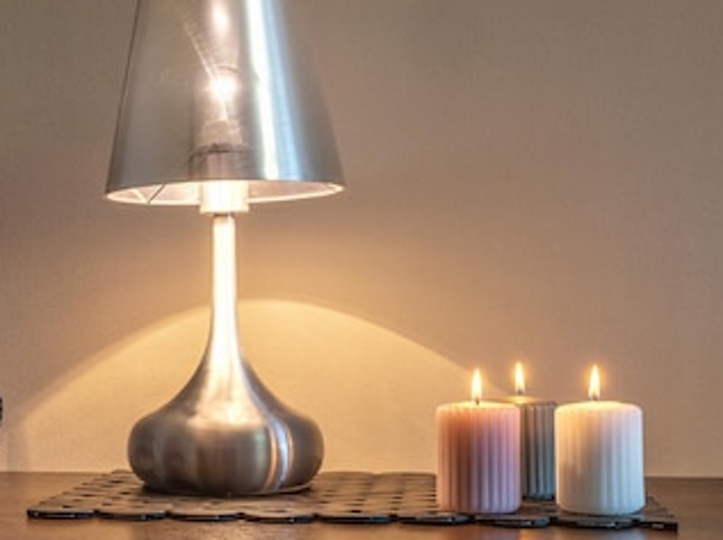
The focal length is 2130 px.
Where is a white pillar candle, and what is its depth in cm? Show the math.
Location: (600, 456)
Endpoints: (594, 367), (605, 513)
Apparent span = sqrt((605 - 594)^2 + (513 - 367)^2) = 146 px
True span ≈ 8.9 cm
Depth = focal length * true span / apparent span = 2130 * 8.9 / 146 = 129.8 cm
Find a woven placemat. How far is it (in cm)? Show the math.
Location: (322, 506)
Endpoints: (30, 506), (673, 516)
Apparent span = sqrt((673 - 30)^2 + (516 - 506)^2) = 643 px
True span ≈ 41.4 cm
Depth = focal length * true span / apparent span = 2130 * 41.4 / 643 = 137.1 cm
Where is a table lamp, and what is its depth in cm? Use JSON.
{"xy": [220, 160], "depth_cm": 140.1}
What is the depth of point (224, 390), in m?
1.421
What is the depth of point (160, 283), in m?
1.651
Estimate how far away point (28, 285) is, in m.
1.679
